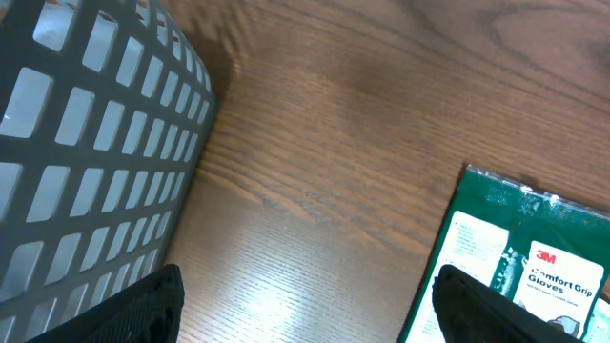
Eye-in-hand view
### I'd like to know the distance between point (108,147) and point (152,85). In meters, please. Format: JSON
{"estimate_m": 0.047}

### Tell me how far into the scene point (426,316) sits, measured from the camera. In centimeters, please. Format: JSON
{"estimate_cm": 28.5}

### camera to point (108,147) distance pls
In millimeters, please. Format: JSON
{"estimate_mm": 165}

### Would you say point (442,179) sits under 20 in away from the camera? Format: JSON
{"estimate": true}

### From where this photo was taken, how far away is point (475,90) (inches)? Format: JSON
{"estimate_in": 12.0}

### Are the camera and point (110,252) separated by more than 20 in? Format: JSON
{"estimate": false}

